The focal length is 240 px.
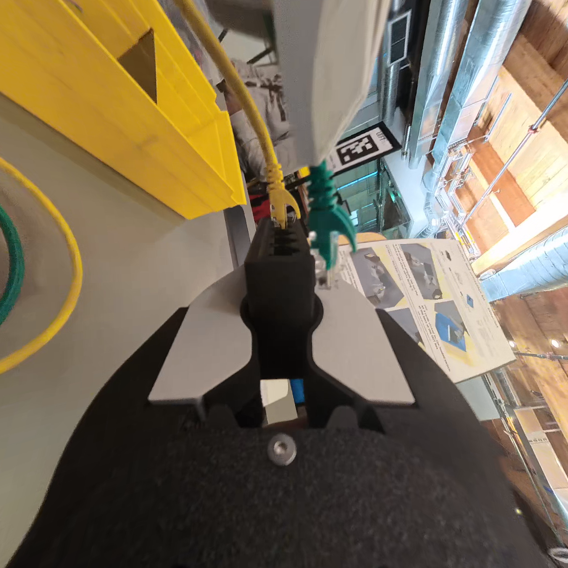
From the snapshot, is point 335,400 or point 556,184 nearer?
point 335,400

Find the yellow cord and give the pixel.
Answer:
(276, 190)

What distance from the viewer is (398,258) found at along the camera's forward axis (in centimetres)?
48.1

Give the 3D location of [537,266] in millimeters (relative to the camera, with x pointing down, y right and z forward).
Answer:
(-176, 2528, 2381)

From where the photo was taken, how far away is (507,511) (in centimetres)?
4.4

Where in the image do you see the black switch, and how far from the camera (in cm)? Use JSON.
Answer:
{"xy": [279, 276], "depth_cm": 8.0}

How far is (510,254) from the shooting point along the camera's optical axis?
10.606ft

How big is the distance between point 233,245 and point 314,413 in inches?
19.09

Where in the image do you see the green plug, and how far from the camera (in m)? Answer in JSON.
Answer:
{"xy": [325, 224], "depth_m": 0.076}

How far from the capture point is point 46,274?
0.617 feet

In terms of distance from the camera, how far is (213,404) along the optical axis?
6.4 centimetres

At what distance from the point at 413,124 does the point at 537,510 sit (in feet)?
25.52

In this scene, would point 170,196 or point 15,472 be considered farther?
point 170,196

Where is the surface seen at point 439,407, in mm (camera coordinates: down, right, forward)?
(31, 40, 61)

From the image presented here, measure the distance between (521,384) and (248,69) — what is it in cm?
659.4

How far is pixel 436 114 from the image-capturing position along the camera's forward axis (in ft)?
13.09

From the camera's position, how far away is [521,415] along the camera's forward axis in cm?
394.0

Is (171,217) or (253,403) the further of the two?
(171,217)

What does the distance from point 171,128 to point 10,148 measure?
0.414 feet

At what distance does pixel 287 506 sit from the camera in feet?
0.14
